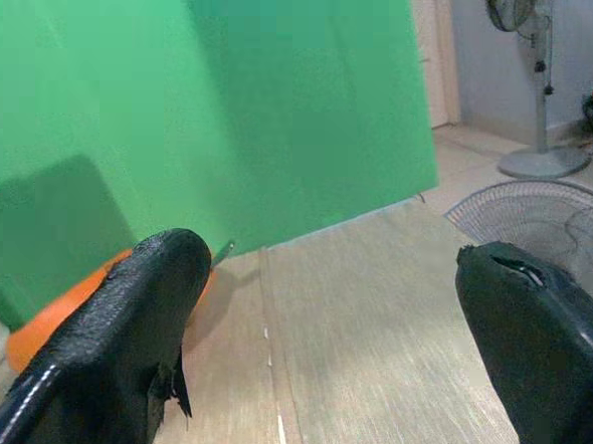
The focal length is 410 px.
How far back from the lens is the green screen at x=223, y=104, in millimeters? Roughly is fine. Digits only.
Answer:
446
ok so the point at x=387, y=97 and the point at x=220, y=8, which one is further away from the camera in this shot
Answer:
point at x=387, y=97
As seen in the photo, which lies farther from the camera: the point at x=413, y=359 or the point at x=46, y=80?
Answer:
point at x=46, y=80
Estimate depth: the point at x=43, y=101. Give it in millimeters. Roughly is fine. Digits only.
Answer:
417
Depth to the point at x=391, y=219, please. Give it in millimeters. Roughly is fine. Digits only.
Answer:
496
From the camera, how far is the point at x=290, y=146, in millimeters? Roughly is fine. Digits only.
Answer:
475
